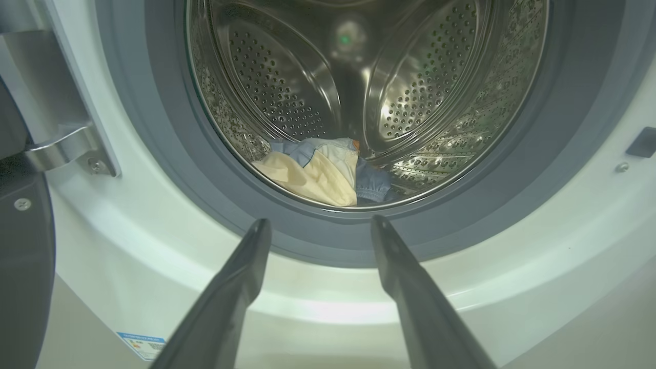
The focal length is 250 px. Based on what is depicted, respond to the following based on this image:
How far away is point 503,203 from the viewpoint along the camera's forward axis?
20.4cm

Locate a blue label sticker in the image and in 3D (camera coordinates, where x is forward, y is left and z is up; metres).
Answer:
(141, 345), at (0.338, 0.257, -0.233)

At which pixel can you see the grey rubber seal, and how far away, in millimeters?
[318,241], 238 millimeters

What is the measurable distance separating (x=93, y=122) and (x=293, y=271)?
7.87 inches

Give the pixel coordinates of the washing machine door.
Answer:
[20, 256]

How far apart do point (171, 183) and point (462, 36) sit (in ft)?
1.506

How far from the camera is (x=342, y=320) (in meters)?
0.280

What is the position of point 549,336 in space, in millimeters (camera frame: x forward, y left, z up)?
(303, -285, -202)

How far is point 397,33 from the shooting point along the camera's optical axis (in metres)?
0.393

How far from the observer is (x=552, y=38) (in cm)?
17.2

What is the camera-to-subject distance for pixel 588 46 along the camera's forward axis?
146 mm

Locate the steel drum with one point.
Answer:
[287, 92]

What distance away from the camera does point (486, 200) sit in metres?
0.218

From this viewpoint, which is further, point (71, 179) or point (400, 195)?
point (400, 195)

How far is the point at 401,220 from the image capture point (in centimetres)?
26.4

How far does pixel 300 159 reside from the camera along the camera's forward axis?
0.324 m

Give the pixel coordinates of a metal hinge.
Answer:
(62, 149)

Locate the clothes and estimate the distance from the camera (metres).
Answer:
(318, 176), 0.310 metres

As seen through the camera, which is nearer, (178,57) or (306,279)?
(178,57)

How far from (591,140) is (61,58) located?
0.331m

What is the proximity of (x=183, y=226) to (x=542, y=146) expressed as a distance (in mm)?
295

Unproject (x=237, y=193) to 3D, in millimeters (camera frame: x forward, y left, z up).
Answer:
(214, 76, -13)

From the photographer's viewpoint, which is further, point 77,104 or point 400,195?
point 400,195
